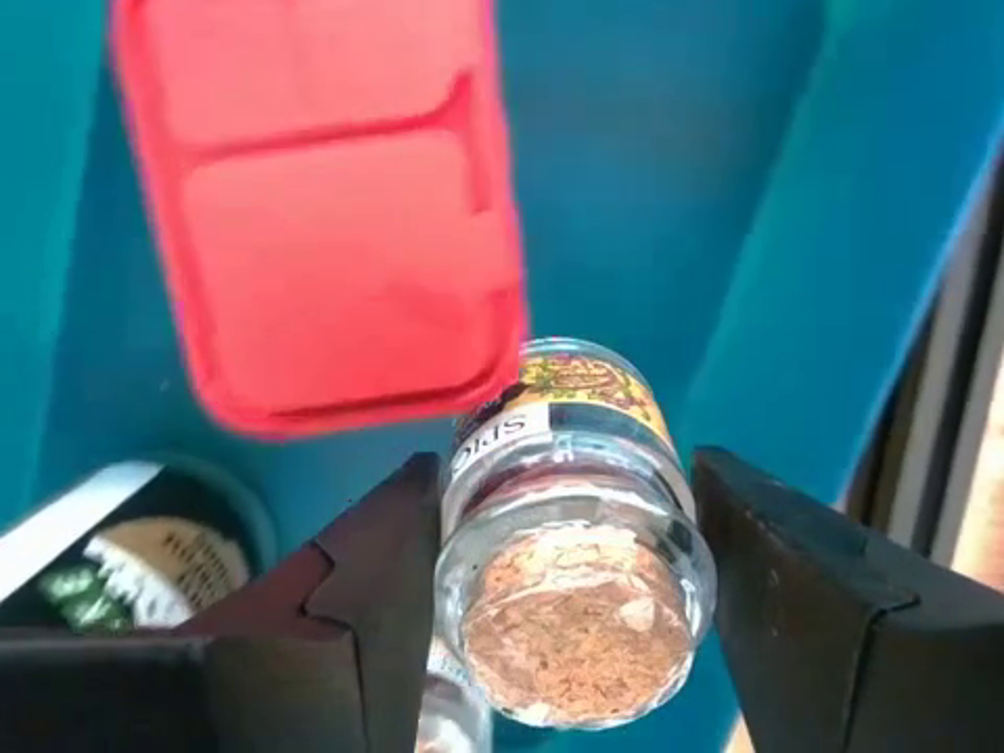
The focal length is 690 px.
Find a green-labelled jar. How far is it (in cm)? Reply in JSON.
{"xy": [143, 555], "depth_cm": 14.4}
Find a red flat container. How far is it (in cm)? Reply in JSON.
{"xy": [341, 210], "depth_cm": 8.8}
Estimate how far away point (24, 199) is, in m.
0.167
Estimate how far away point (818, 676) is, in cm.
6.9
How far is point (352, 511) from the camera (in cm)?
8.2
